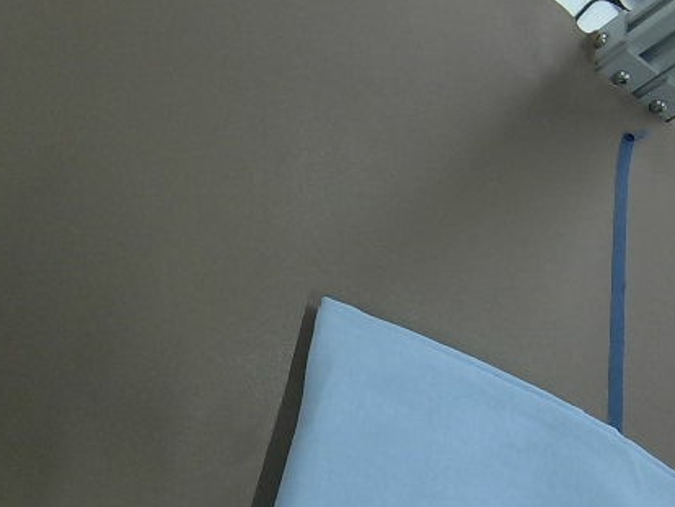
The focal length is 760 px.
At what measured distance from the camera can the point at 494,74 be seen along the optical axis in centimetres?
40.5

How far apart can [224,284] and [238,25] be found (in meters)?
0.118

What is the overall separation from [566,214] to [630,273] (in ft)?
0.160

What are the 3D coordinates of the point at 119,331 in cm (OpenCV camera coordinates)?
(-7.0, 2.5, 24.3)

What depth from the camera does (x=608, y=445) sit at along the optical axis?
0.344 metres

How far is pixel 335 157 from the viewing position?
321 mm

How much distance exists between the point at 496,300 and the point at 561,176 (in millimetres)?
99

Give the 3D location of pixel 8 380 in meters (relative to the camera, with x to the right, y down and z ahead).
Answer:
(-0.096, 0.037, 0.219)

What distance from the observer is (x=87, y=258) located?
24.6 cm

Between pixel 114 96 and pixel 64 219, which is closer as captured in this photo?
pixel 64 219

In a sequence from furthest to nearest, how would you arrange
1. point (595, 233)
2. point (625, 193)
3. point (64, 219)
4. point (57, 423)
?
point (625, 193) → point (595, 233) → point (64, 219) → point (57, 423)

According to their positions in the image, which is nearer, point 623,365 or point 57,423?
point 57,423

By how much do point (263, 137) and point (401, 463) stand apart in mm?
138

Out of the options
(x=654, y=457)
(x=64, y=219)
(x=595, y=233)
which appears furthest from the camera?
(x=595, y=233)

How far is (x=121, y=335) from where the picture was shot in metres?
0.242

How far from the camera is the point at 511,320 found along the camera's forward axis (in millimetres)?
342

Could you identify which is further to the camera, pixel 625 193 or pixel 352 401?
pixel 625 193

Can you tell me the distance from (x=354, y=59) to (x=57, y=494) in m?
0.227

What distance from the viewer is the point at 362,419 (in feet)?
0.914

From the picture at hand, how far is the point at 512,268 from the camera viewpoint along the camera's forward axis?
0.355 m

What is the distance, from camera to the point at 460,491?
290 millimetres

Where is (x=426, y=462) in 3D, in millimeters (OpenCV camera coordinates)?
(34, 79, 287)

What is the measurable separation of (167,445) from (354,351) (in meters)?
0.083
